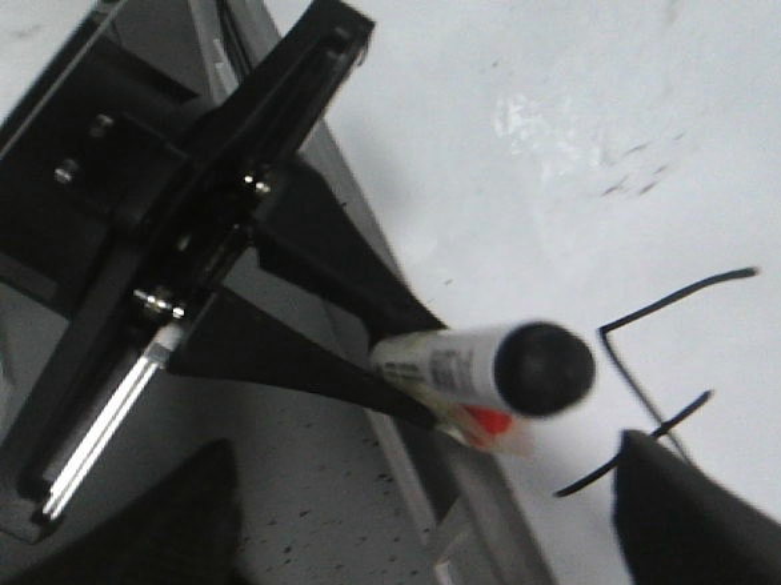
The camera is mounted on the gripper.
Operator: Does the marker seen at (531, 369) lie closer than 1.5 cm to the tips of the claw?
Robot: no
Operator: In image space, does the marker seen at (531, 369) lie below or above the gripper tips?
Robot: above
